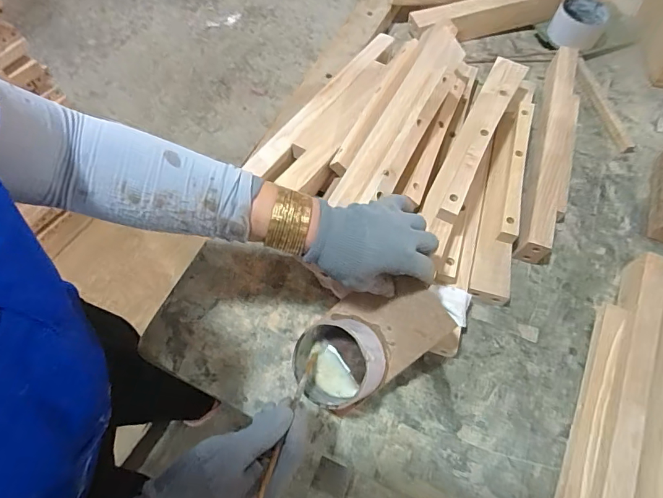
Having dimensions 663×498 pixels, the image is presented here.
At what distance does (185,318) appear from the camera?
0.499 m

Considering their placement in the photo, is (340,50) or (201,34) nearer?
(340,50)

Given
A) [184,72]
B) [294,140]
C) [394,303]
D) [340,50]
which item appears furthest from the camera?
[184,72]

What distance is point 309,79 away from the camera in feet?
2.083

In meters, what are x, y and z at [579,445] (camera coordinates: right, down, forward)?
(0.252, 0.200, 0.423)

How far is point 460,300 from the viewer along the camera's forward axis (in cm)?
48.0

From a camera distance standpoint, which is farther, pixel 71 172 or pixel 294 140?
pixel 294 140

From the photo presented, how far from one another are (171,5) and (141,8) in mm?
145

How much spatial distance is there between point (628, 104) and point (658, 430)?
520 mm

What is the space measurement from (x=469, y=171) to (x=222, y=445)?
383 mm

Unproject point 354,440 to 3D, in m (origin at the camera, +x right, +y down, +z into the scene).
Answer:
(0.024, 0.201, 0.438)

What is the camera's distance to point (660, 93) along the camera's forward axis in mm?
697

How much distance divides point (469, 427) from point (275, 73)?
5.773 feet

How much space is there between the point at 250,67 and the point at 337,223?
1741 millimetres

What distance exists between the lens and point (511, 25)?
0.748m

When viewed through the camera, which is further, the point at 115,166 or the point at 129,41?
the point at 129,41

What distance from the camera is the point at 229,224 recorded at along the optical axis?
341 millimetres

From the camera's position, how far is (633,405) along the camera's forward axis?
41.9cm

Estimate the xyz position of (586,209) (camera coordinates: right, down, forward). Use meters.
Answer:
(0.356, -0.056, 0.583)

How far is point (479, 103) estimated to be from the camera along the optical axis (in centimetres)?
56.2

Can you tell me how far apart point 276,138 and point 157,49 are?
5.965 ft

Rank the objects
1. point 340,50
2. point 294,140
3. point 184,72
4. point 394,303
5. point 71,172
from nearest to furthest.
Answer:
point 71,172, point 394,303, point 294,140, point 340,50, point 184,72

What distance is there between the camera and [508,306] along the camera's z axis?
1.675 ft
